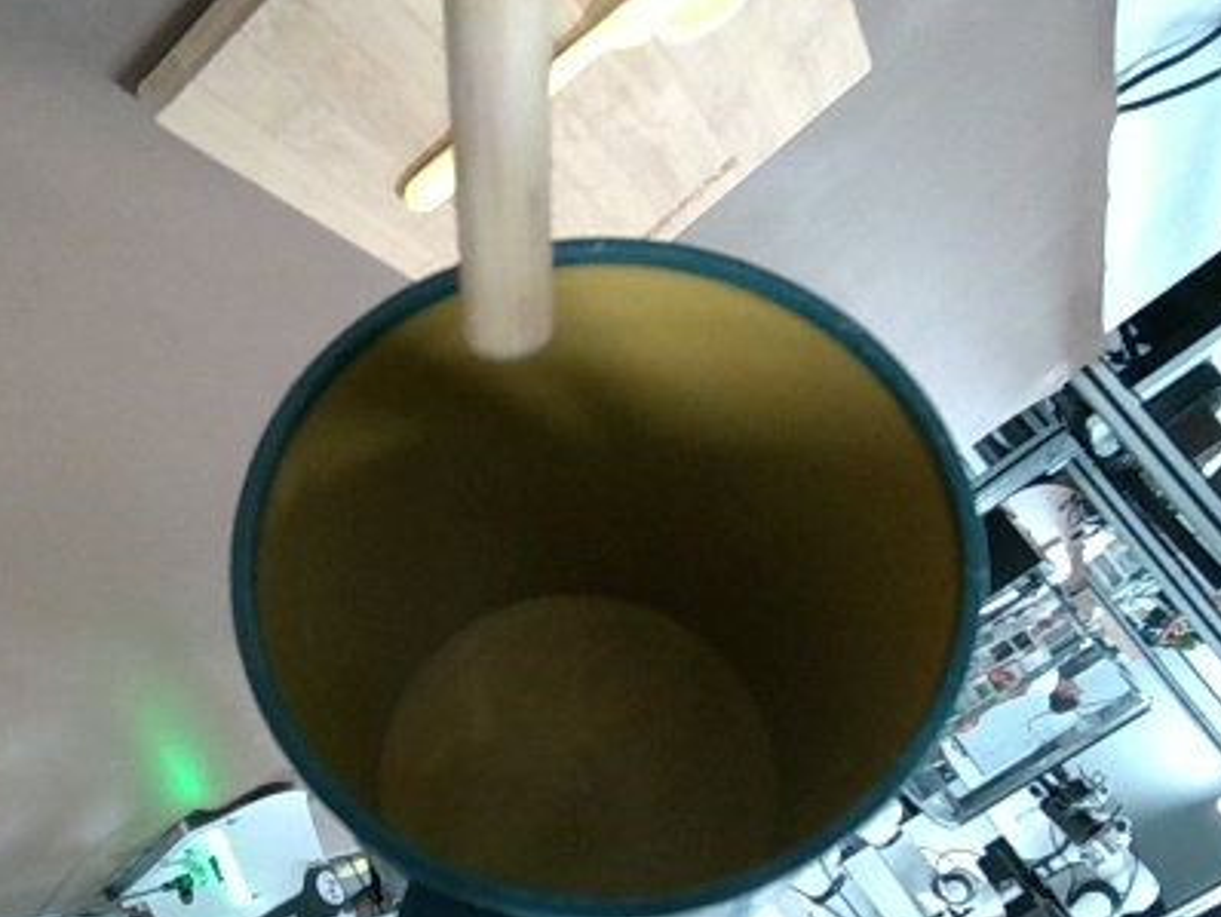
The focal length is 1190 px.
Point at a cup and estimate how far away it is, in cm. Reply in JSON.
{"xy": [608, 608], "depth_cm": 19.2}
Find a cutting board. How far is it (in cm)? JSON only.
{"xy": [308, 81], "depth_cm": 43.1}
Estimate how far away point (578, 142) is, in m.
0.547
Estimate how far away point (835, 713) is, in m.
0.155
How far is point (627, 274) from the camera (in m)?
0.135
